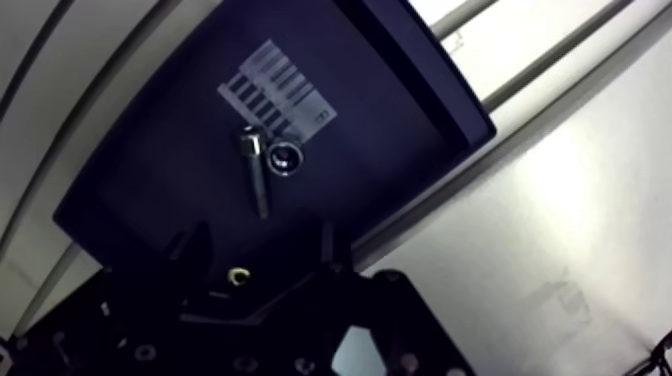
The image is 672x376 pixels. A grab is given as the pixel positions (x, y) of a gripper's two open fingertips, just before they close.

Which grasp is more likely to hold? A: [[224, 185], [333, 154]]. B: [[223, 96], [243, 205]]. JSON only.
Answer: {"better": "A", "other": "slips"}

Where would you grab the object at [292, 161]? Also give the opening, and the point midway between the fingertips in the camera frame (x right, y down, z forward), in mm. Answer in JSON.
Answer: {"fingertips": [[228, 176], [327, 161]], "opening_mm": 52, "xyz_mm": [-28, -15, 194]}

